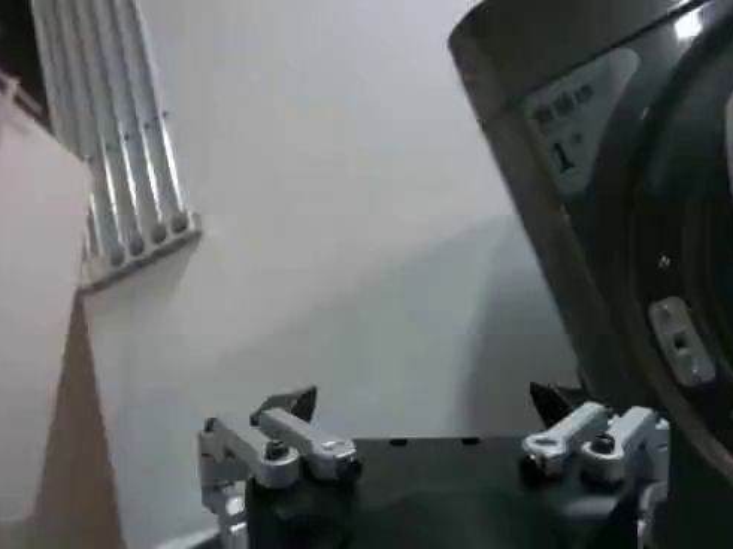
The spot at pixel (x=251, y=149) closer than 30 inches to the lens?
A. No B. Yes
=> A
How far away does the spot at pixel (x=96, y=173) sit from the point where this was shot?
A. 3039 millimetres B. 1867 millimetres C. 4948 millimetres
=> B
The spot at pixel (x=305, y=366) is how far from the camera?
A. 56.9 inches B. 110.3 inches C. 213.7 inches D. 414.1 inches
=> A
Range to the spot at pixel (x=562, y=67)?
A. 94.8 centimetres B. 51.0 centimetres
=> B
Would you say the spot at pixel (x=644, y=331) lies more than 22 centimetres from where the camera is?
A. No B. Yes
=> B
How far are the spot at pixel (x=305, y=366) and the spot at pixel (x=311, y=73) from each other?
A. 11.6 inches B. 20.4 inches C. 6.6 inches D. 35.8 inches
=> D
